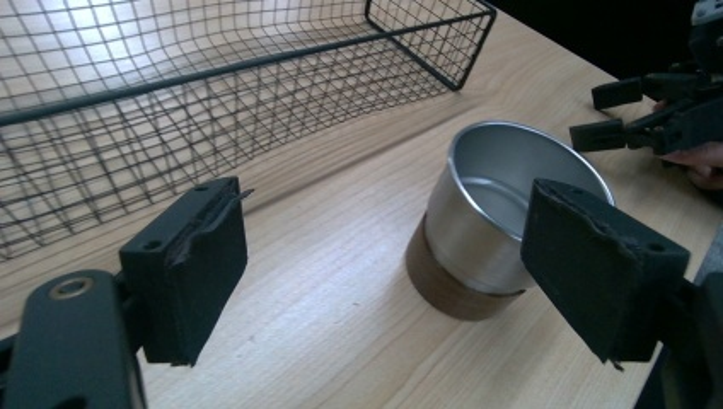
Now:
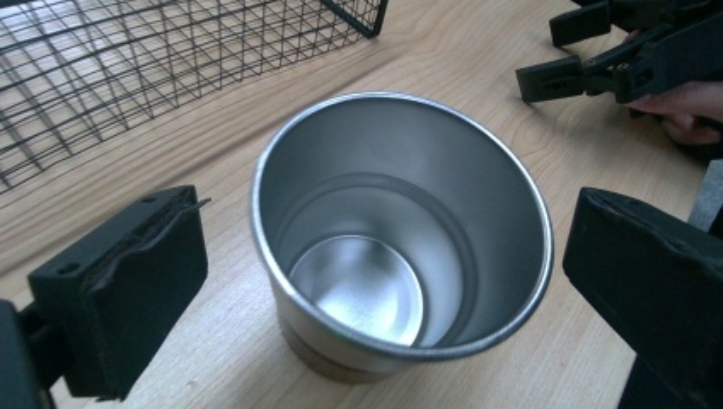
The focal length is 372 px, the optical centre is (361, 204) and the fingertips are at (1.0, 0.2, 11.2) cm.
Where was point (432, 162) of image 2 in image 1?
[529, 169]
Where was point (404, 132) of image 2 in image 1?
[512, 148]
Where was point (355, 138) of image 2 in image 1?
[479, 151]
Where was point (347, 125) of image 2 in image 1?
[475, 143]
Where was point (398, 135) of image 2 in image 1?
[507, 150]
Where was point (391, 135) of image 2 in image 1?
[502, 150]
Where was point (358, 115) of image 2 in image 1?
[482, 136]
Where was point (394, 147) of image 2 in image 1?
[504, 158]
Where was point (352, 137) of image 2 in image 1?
[477, 149]
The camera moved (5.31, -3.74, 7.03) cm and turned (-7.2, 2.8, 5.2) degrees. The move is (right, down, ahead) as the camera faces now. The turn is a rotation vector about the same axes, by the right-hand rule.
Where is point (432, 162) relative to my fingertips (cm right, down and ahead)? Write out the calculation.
In image 1: (529, 169)
Lens distortion: small
Without the rotation = (529, 169) rotated by (7.2, -2.8, -5.2) degrees = (505, 108)
Disparity in x = 505 - 432 = 73 px
Pixels from centre = 505 - 361 = 144 px
Depth = (focal length * move right - pixels from centre * move ahead) / disparity = (372 * 5.31 - 144 * 7.03) / 73 = (1975.32 - 1012.32) / 73 = 963 / 73 = 13.2 cm
Right of the camera = (x - centre x) * depth / focal length = (432 - 361) * 13.2 / 372 = 2.5 cm
Down from the camera = (y - centre y) * depth / focal length = (162 - 204) * 13.2 / 372 = -1.5 cm
From the fingertips = (right, down, depth) - fingertips = (2.5, -1.5, 13.2) - (1.0, 0.2, 11.2) = (1.5, -1.7, 2.0) cm
Would the fingertips close on that exact spot? no
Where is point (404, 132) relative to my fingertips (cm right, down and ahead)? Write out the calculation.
In image 1: (512, 148)
Lens distortion: small
Without the rotation = (512, 148) rotated by (7.2, -2.8, -5.2) degrees = (487, 88)
Disparity in x = 487 - 404 = 83 px
Pixels from centre = 487 - 361 = 126 px
Depth = (focal length * move right - pixels from centre * move ahead) / disparity = (372 * 5.31 - 126 * 7.03) / 83 = (1975.32 - 885.78) / 83 = 1089.54 / 83 = 13.1 cm
Right of the camera = (x - centre x) * depth / focal length = (404 - 361) * 13.1 / 372 = 1.5 cm
Down from the camera = (y - centre y) * depth / focal length = (132 - 204) * 13.1 / 372 = -2.5 cm
From the fingertips = (right, down, depth) - fingertips = (1.5, -2.5, 13.1) - (1.0, 0.2, 11.2) = (0.5, -2.7, 1.9) cm
Would the fingertips close on that exact spot? no
